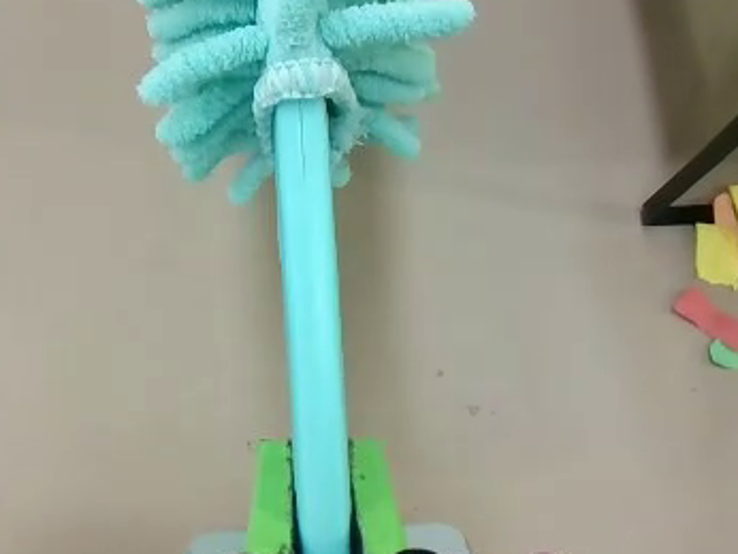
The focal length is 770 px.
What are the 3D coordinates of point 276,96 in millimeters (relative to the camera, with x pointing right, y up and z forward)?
(-16, 31, 131)

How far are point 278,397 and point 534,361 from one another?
13.5cm

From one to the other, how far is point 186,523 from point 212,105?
0.291 metres

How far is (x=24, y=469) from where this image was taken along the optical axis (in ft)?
1.251

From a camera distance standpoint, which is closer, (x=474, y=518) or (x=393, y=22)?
(x=393, y=22)

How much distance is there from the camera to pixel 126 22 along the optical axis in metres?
0.436

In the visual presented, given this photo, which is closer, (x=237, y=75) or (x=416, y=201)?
(x=237, y=75)

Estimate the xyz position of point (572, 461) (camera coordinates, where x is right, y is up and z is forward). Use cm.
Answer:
(10.8, -9.6, 38.6)

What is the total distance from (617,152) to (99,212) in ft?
0.968

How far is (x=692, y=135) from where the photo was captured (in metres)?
0.423

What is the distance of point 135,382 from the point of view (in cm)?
39.3

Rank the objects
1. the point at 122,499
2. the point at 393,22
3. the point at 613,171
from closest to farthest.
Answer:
1. the point at 393,22
2. the point at 122,499
3. the point at 613,171

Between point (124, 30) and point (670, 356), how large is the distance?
36.9 cm

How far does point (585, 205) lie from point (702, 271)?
7.7 centimetres

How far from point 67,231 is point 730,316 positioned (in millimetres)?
376

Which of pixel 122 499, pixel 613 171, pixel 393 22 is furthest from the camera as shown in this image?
pixel 613 171

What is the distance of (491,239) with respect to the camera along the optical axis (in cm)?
40.9

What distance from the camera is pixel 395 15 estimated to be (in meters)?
0.138

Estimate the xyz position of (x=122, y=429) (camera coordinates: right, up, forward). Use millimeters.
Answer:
(-129, -82, 387)

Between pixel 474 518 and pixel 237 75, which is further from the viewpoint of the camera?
pixel 474 518

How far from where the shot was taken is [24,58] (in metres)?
0.430

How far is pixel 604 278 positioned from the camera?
15.97 inches

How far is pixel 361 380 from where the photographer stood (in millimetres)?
394
